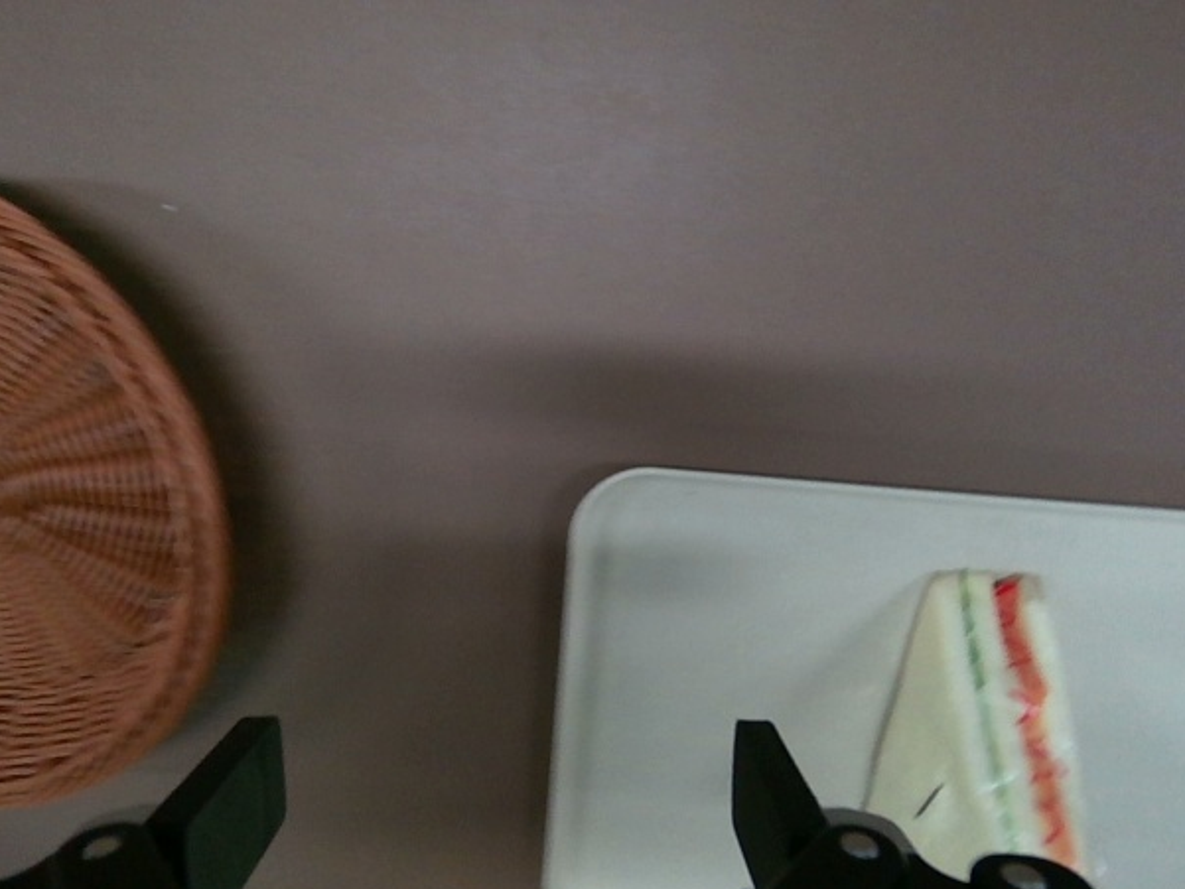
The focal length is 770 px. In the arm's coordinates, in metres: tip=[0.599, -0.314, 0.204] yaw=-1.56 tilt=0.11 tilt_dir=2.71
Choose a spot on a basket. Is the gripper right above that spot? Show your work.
Basket: at (81, 531)
Where the gripper would land: (562, 483)
Offset right in the image ≈ -0.226 m
Offset up in the image ≈ -0.020 m
Image right, in the arm's axes = (cos(yaw), sin(yaw)) = (cos(-1.56), sin(-1.56)) = (0.011, -1.000)
Image up, in the arm's axes = (-sin(yaw), cos(yaw)) = (1.000, 0.011)
Move = offset right × image right + offset up × image up = -0.226 × (0.011, -1.000) + (-0.020) × (1.000, 0.011) = (-0.022, 0.226) m
Target = tip + move = (0.599, -0.314) + (-0.022, 0.226) = (0.577, -0.088) m
Distance to move = √((-0.022)² + 0.226²) = 0.227 m
Lined up (within 0.02 m)? 0.227 ≥ 0.02, so no
